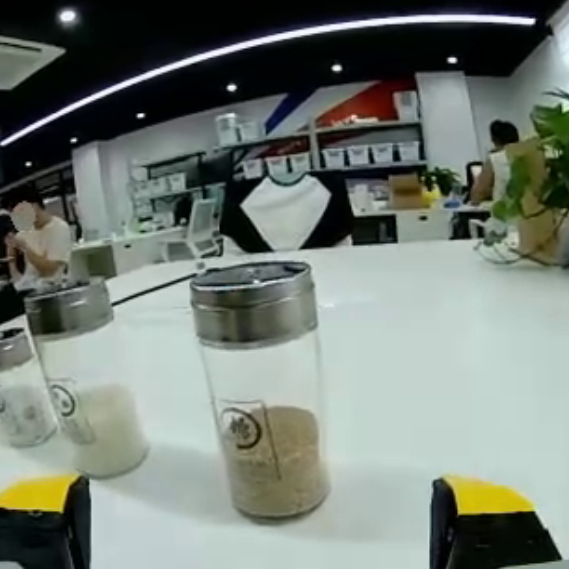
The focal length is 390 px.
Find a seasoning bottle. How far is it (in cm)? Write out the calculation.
Position in the image: (264, 391)
Edges: (210, 396), (321, 386)
Size in the image = sqrt((321 - 210)**2 + (396 - 386)**2) = 111 px
True size ~ 4.9 cm
Depth = focal length * true size / size in the image = 390 * 4.9 / 111 = 17.2 cm
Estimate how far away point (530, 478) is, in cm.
16.0
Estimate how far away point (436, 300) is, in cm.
50.4
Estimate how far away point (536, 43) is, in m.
2.73
